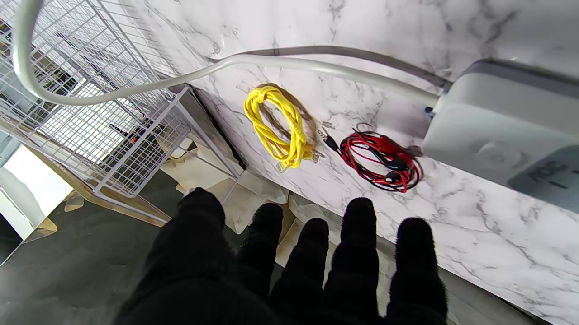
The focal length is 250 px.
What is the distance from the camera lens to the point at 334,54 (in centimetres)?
15.6

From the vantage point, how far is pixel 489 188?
182mm

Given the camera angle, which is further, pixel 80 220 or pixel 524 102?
pixel 80 220

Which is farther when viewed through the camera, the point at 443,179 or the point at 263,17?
the point at 443,179

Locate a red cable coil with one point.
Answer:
(382, 160)

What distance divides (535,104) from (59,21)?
23.25 inches

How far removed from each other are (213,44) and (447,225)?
0.298m

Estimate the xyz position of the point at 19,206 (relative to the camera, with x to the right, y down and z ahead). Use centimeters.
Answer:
(-217.5, 28.0, 198.8)

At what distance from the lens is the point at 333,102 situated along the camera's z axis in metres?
0.196

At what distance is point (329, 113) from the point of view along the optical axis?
0.701ft

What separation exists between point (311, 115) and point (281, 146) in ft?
0.220

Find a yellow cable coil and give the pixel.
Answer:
(276, 126)

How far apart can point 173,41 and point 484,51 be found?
0.263 m

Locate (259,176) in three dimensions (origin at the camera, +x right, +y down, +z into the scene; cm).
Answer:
(-8.7, 1.5, 88.9)

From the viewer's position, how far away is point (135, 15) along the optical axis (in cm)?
24.8

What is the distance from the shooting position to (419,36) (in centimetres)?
11.8

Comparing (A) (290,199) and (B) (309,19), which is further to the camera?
(A) (290,199)

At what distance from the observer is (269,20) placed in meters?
0.160

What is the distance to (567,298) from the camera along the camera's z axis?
10.05 inches
